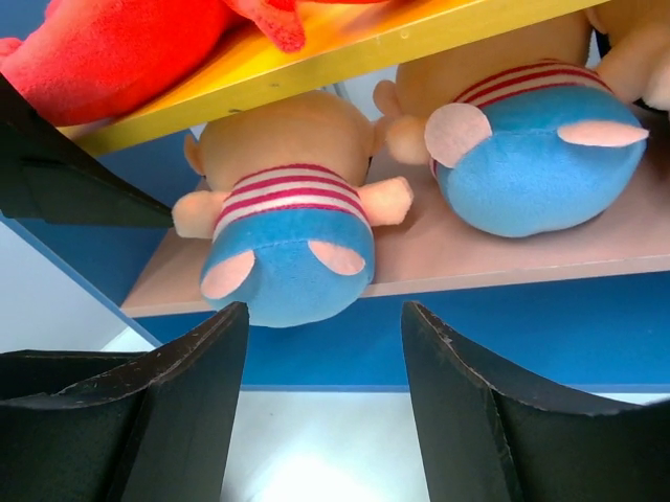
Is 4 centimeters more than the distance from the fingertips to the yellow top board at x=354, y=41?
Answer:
No.
